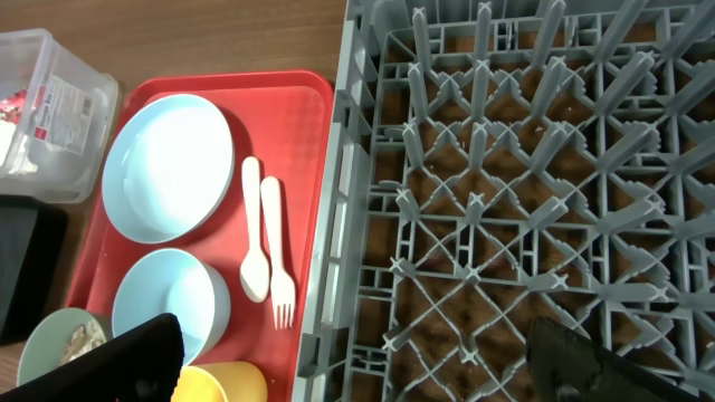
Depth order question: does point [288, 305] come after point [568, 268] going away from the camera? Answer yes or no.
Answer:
Yes.
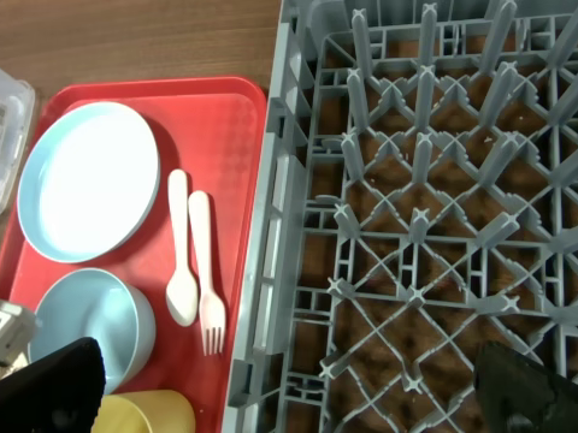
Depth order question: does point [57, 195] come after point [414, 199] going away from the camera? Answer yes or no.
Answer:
Yes.
